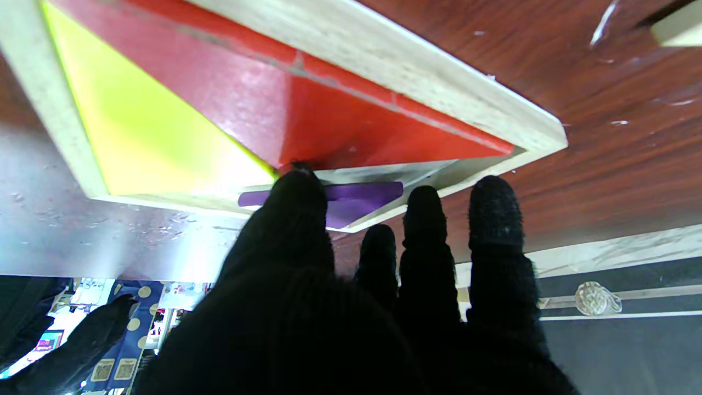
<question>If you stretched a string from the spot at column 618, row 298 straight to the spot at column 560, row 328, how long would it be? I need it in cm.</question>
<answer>~7.7 cm</answer>
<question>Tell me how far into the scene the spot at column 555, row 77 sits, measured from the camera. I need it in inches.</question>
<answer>~3.7 in</answer>
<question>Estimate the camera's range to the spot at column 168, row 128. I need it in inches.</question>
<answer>~3.7 in</answer>
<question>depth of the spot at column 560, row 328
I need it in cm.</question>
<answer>~38.0 cm</answer>
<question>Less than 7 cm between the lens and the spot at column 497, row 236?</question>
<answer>no</answer>
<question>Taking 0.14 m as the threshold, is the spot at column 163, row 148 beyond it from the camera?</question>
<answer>no</answer>
